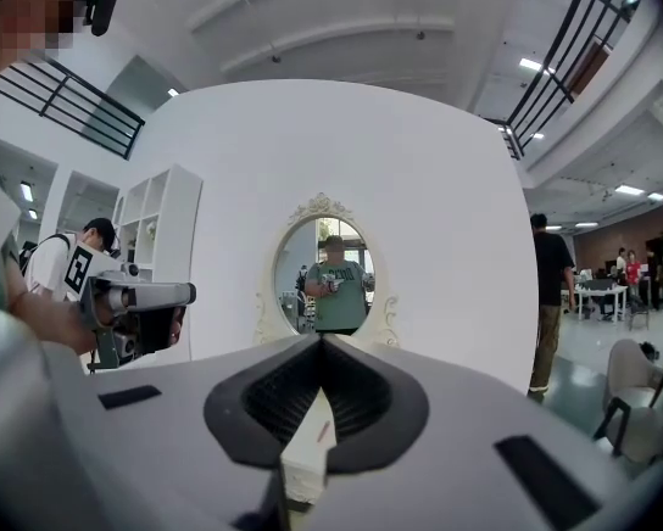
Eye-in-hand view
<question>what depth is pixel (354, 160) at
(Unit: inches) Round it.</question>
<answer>31 inches</answer>
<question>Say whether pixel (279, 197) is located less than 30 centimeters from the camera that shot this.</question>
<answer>no</answer>
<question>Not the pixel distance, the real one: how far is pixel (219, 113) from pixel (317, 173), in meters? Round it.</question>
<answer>1.12 meters</answer>
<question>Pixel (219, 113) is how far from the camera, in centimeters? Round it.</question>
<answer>102 centimeters</answer>
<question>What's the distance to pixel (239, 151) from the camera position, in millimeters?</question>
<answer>934 millimeters</answer>
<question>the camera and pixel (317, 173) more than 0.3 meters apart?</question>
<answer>yes</answer>
